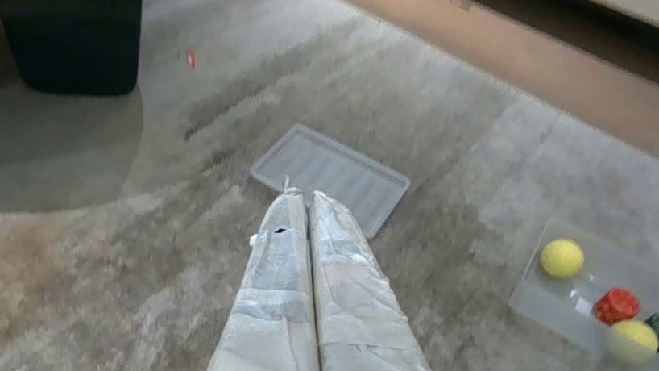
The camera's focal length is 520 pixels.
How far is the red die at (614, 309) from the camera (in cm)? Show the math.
True size ≈ 6.4 cm
Opposite edges: (603, 322), (632, 292)
Size in pixels = sqrt((632 - 603)^2 + (322 - 292)^2) = 42 px
Depth = focal length * true size / size in pixels = 520 * 6.4 / 42 = 79.2 cm
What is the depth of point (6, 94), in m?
1.115
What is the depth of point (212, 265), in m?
0.881
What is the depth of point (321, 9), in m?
1.444
